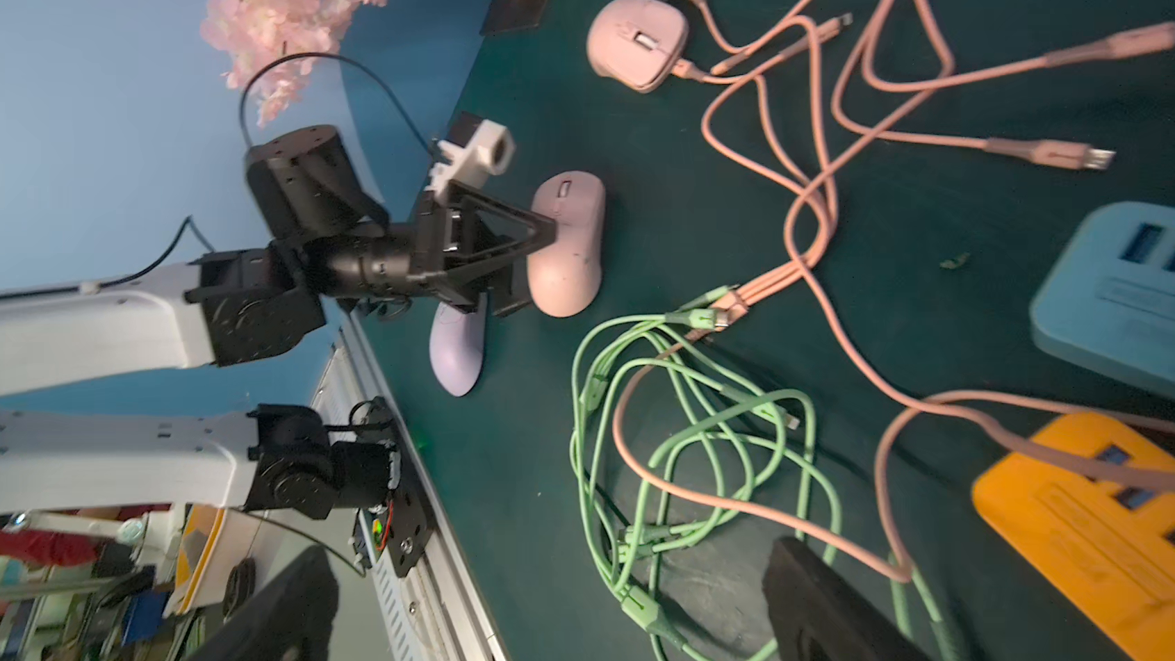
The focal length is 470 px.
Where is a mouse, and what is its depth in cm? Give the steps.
Location: (563, 268)
Edge pixels: (562, 316), (569, 171)
Apparent size = √((569 - 562)² + (316 - 171)²) = 145 px
Actual size ≈ 11.2 cm
Depth = focal length · actual size / apparent size = 470 · 11.2 / 145 = 36.3 cm
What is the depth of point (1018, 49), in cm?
21.4
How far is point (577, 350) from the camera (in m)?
0.371
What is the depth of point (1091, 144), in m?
0.188
